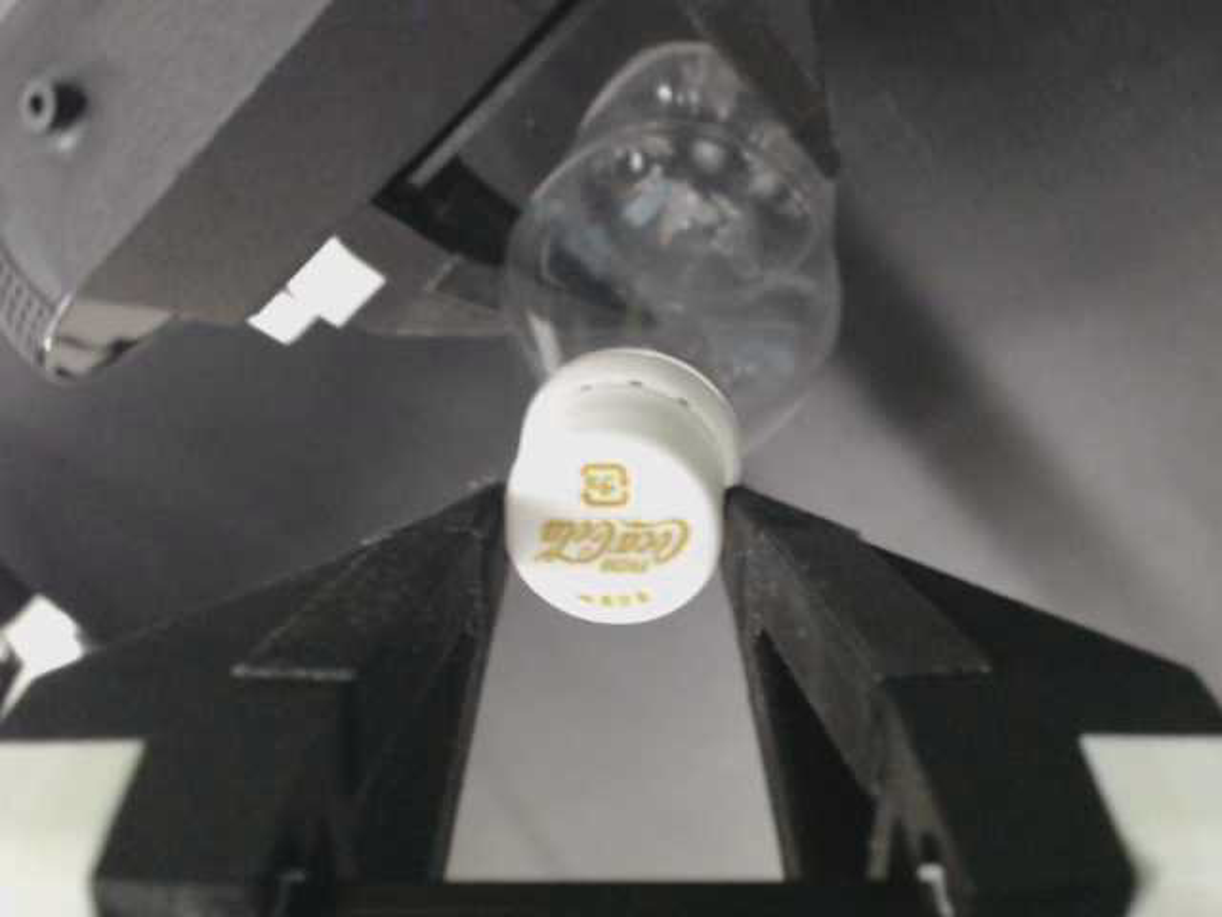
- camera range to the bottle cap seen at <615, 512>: 15.3 cm
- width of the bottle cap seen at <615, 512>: 2.6 cm
